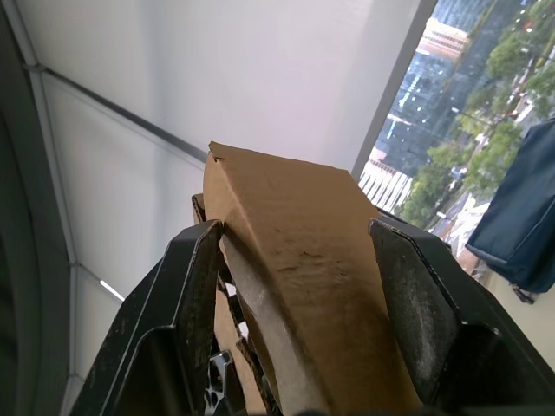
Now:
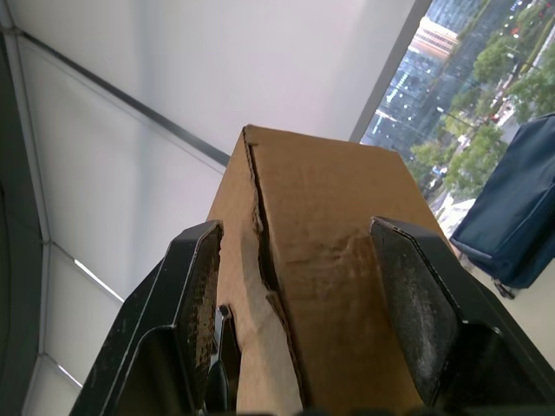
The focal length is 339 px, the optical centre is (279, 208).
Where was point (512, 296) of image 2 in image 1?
[532, 301]
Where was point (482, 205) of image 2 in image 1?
[496, 210]
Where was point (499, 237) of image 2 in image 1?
[513, 242]
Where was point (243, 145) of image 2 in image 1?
moved
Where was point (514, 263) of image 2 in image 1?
[530, 268]
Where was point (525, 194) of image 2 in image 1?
[536, 198]
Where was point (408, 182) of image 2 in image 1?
moved
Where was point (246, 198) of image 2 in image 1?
moved
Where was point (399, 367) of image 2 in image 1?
on the gripper
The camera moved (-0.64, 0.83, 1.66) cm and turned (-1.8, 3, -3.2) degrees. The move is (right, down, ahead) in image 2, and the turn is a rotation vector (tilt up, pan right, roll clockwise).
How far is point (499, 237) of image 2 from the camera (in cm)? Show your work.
Same point in image 1: (513, 242)
Lens distortion: small
Without the rotation = (513, 242) rotated by (1.8, -3, 3.2) degrees = (485, 242)
Shift in x = 485 - 499 = -14 px
Pixels from centre = 485 - 279 = 206 px
Depth = (focal length * move right - pixels from centre * move ahead) / shift = (339 * (-0.64) - 206 * 1.66) / (-14) = (-216.96 - 341.96) / (-14) = -558.92 / (-14) = 39.9 cm
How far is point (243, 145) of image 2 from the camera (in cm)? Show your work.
Same point in image 1: it moved, so can't triangulate
Depth ≈ 11.8 cm
